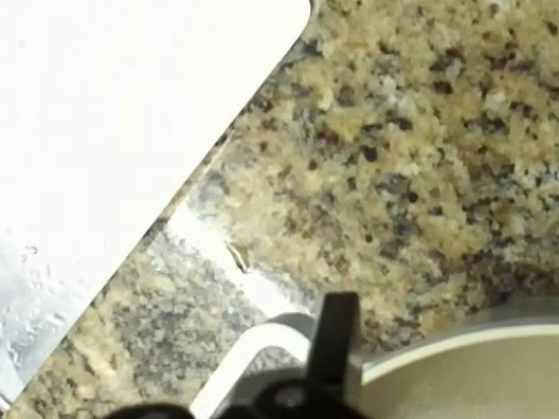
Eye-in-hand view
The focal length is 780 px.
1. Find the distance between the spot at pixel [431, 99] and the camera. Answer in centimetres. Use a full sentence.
The z-distance from the camera to the spot at pixel [431, 99] is 32 cm.
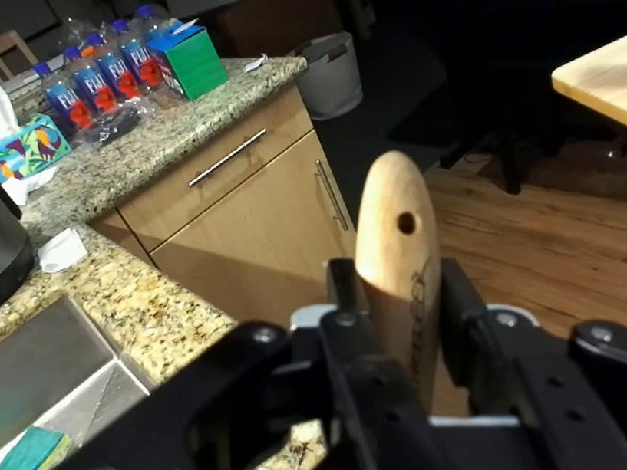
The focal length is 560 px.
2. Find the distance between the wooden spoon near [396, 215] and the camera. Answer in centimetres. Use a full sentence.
The z-distance from the camera to the wooden spoon near [396, 215] is 15 cm.
